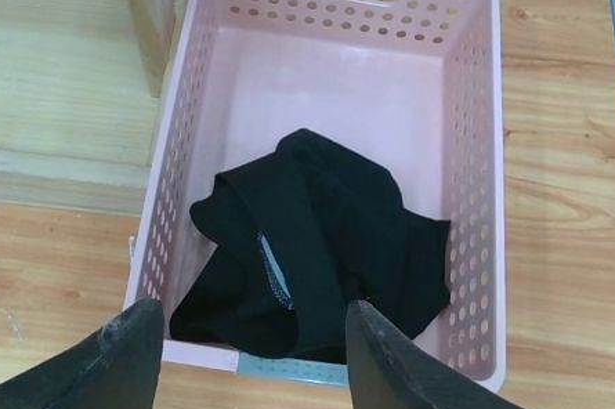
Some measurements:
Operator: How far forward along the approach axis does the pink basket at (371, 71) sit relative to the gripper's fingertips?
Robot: 33.1 cm
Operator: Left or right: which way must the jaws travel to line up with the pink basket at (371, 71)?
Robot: right
